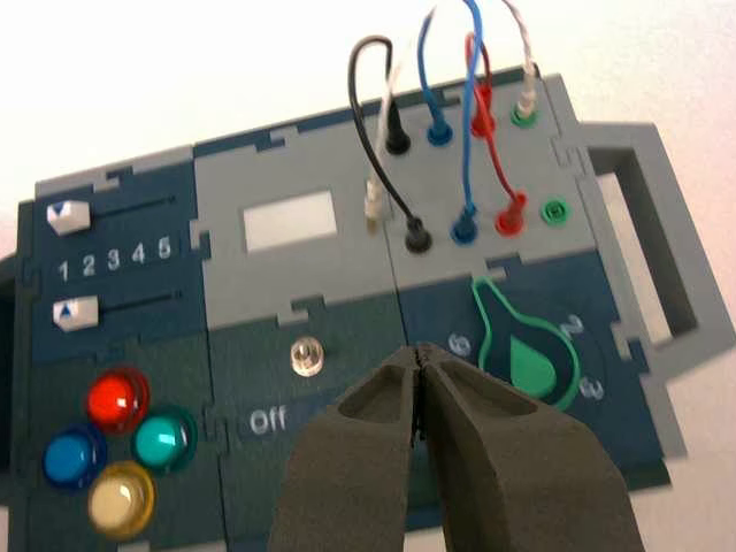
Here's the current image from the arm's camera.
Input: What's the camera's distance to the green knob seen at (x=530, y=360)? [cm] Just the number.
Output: 20.2
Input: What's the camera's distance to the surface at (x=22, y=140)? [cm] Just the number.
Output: 41.7
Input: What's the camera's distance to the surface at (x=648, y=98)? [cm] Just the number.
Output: 33.7
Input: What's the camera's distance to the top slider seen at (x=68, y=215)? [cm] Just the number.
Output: 26.6
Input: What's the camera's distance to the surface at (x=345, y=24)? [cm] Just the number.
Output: 39.4
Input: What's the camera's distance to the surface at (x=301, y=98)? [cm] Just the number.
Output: 38.2
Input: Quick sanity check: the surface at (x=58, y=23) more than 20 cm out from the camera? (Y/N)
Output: Y
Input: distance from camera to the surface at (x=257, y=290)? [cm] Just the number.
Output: 25.3
